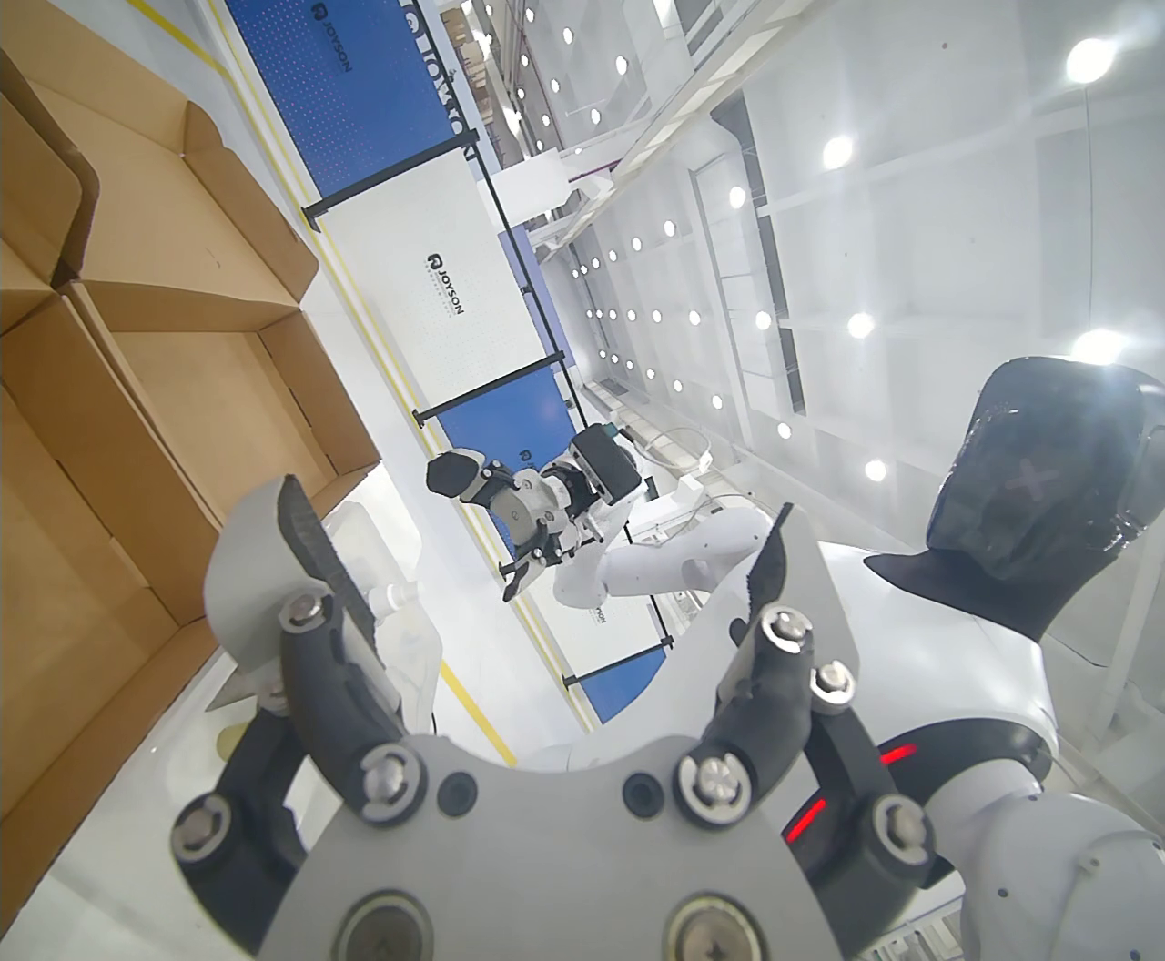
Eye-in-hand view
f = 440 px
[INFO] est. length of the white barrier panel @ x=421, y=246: 66 in
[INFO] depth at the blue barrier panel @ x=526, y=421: 142 in
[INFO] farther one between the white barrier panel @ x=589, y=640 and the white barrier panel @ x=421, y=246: the white barrier panel @ x=589, y=640
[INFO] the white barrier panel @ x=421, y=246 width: 44 in
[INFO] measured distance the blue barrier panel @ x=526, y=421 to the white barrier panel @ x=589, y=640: 81 in
